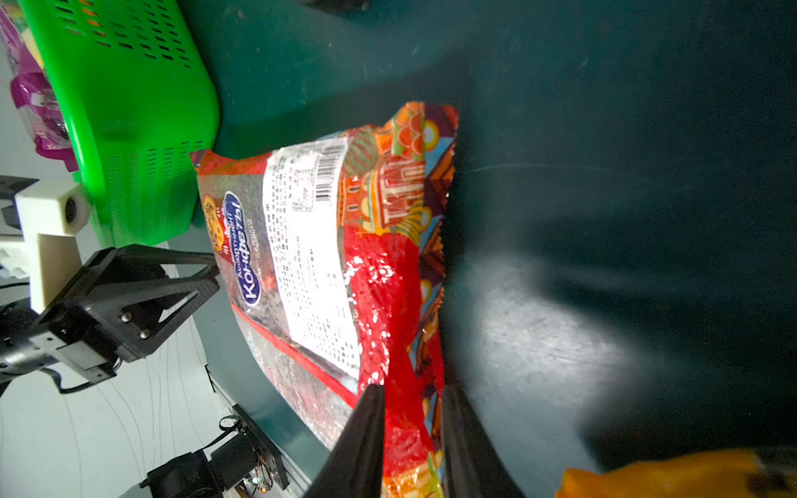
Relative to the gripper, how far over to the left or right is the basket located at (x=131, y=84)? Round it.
left: 8 inches
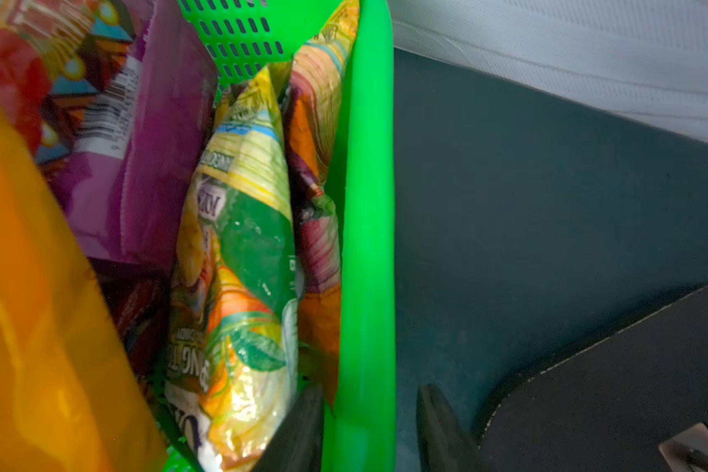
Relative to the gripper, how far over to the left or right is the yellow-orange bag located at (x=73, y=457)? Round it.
left: 3 inches
